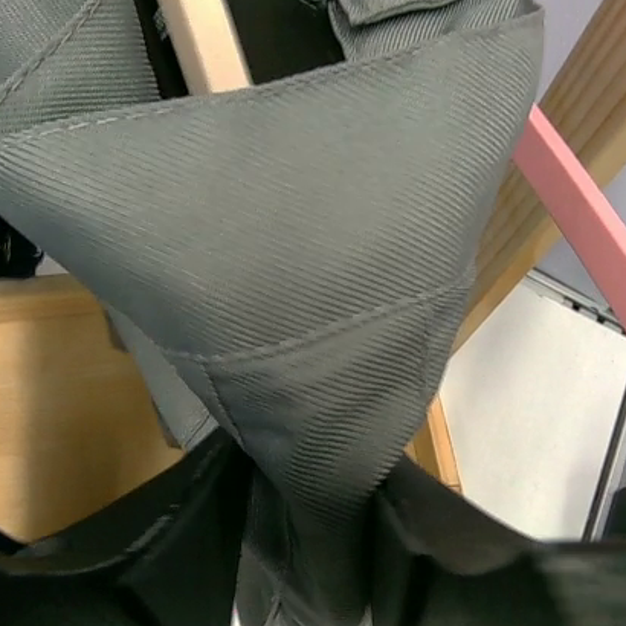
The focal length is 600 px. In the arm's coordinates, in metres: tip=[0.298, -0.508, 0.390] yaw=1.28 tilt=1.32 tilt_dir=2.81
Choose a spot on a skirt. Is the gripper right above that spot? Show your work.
Skirt: at (283, 246)
Where the gripper would land: (304, 428)
Offset right in the image ≈ -0.013 m
Offset up in the image ≈ 0.000 m
Image right, in the arm's axes = (cos(yaw), sin(yaw)) = (cos(1.28), sin(1.28)) = (0.287, 0.958)
Image up, in the arm's axes = (-sin(yaw), cos(yaw)) = (-0.958, 0.287)
Move = offset right * image right + offset up * image up = -0.013 * (0.287, 0.958) + 0.000 * (-0.958, 0.287) = (-0.004, -0.012) m
New position = tip + move = (0.298, -0.508) + (-0.004, -0.012) = (0.294, -0.520) m
Length of the move = sqrt((-0.004)^2 + (-0.012)^2) = 0.013 m
Lined up (within 0.02 m)? 0.013 < 0.02, so yes
